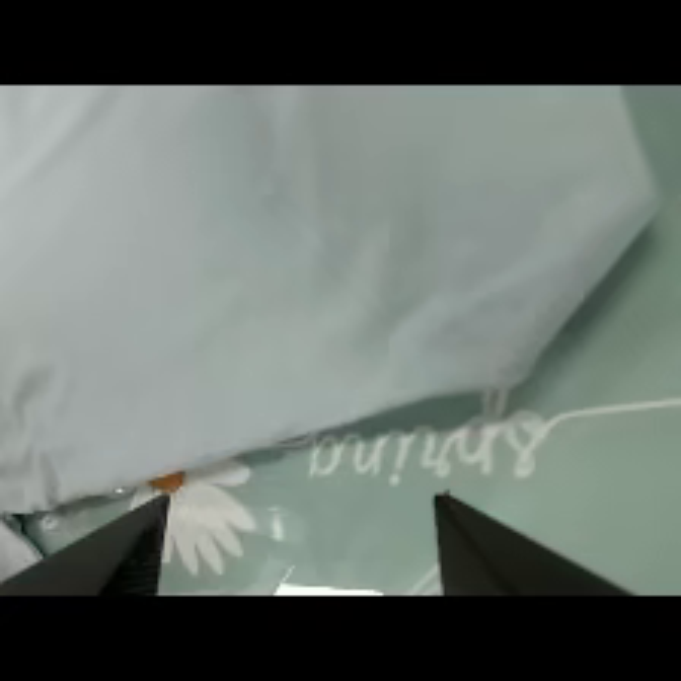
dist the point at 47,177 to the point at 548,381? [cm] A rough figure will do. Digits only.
25
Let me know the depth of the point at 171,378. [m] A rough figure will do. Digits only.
0.32
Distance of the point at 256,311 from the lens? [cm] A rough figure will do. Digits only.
27
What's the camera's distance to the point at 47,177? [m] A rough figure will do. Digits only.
0.34
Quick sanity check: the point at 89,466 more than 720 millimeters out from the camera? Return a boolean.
false
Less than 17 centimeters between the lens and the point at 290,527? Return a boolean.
false
